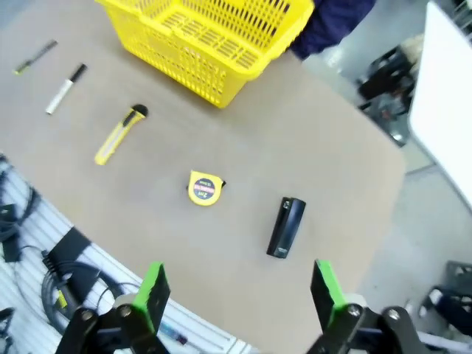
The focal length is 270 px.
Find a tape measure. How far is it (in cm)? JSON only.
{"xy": [204, 188], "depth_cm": 49.4}
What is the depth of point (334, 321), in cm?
8.7
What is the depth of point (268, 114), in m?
0.532
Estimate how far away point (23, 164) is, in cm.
48.2
